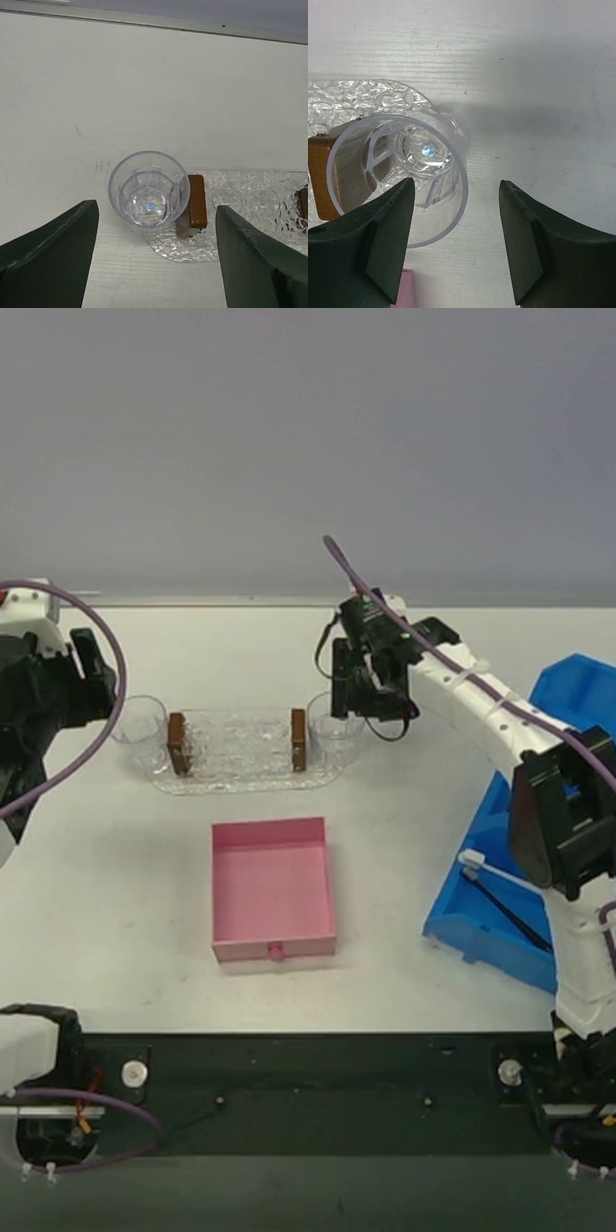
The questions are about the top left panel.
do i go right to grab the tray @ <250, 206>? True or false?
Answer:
true
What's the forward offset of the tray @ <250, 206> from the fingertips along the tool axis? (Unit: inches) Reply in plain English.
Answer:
Measured along the approach axis, the fingertips are short of the tray @ <250, 206> by 6.2in.
